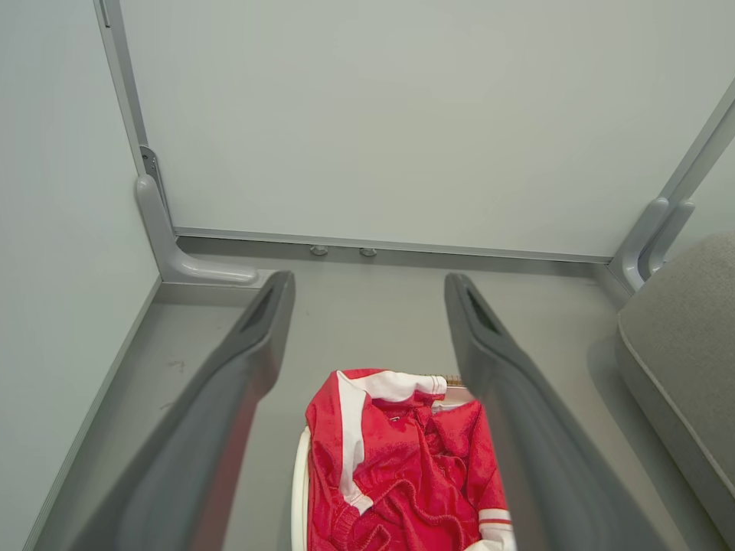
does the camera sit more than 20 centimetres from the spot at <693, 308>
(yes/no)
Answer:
Yes
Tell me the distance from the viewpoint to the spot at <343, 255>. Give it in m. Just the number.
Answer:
0.833
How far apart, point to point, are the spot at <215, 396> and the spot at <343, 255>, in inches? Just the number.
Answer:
30.2
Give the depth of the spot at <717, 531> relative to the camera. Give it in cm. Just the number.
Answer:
49.3
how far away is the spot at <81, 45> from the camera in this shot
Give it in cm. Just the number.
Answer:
34.6
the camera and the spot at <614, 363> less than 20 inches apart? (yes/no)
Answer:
No
